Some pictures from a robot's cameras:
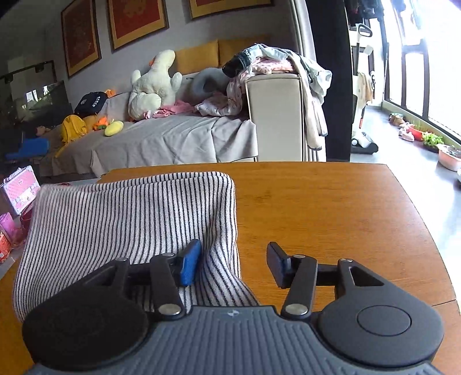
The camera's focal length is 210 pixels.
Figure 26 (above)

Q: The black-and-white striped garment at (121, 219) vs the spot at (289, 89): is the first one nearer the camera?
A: Yes.
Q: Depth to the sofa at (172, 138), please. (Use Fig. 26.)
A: 1.043 m.
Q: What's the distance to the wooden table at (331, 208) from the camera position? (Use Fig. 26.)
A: 0.239 m.
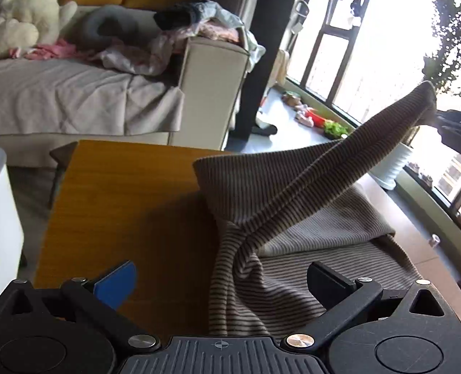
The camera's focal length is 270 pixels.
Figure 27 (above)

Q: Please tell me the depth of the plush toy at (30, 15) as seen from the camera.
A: 0.867 m.
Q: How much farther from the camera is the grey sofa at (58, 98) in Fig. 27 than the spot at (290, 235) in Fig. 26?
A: 0.571 m.
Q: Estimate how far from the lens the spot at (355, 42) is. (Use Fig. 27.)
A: 2.558 m.
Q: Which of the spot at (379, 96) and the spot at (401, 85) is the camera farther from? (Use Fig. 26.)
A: The spot at (379, 96).
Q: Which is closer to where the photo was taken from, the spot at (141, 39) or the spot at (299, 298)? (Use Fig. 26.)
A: The spot at (299, 298).
